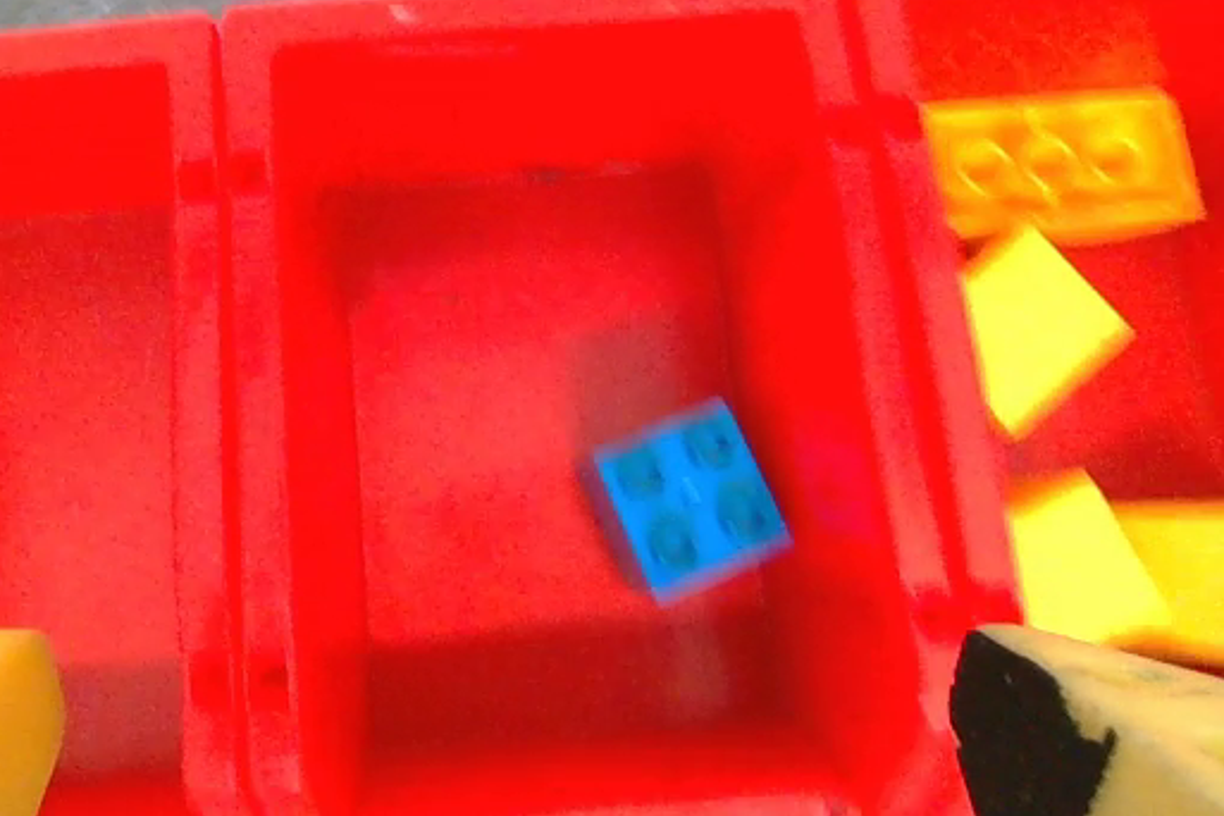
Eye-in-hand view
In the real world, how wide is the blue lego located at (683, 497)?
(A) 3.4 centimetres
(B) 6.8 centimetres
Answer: A
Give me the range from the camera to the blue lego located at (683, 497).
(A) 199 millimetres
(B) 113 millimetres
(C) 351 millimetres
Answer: A
